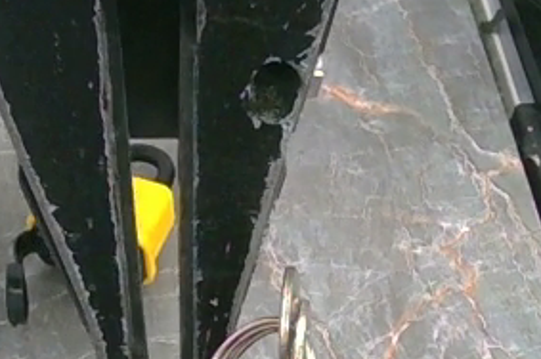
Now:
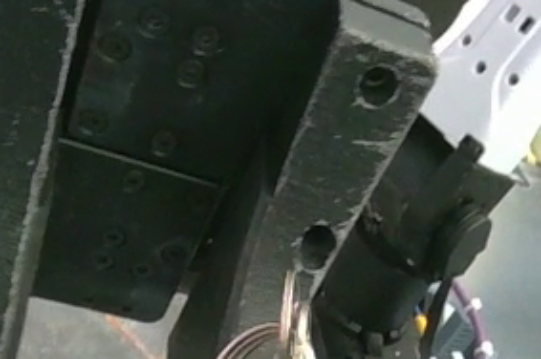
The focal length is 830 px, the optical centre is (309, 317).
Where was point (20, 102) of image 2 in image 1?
moved
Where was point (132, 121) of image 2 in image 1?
moved
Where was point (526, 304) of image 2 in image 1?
out of view
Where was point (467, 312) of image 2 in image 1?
out of view
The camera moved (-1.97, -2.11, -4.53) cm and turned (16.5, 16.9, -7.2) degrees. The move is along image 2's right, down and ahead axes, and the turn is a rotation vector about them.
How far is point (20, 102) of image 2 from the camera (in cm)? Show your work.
In image 1: it moved, so can't triangulate
Depth ~ 13.9 cm
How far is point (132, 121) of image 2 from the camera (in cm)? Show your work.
In image 1: it moved, so can't triangulate
Depth ~ 16.8 cm
